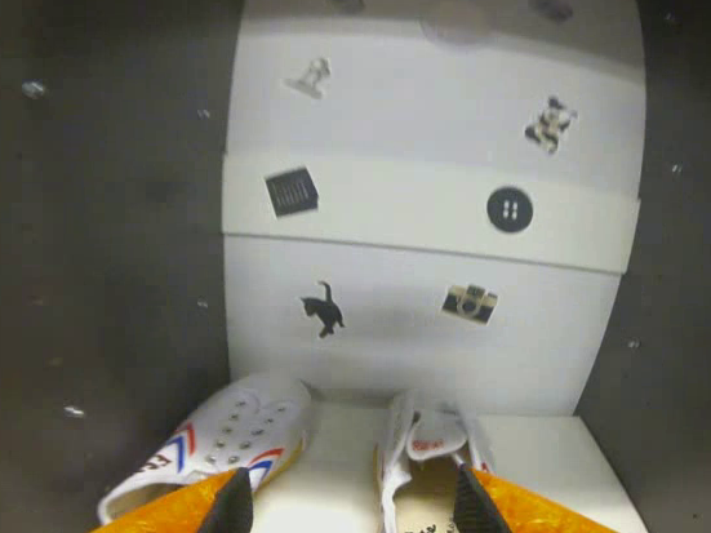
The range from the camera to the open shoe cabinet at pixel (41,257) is 14.3 centimetres.
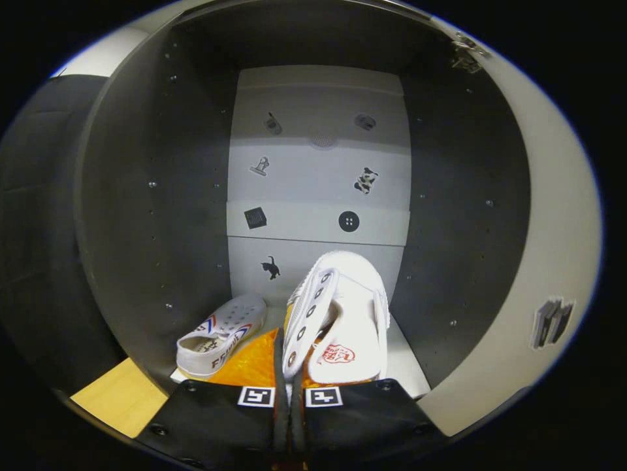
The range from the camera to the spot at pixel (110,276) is 12.2 centimetres.
